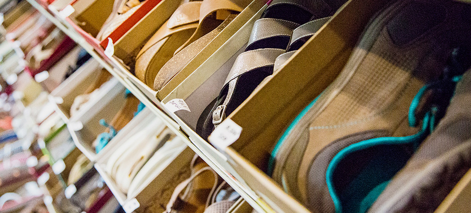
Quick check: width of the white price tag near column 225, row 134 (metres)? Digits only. 0.028
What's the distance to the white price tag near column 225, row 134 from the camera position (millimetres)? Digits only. 404
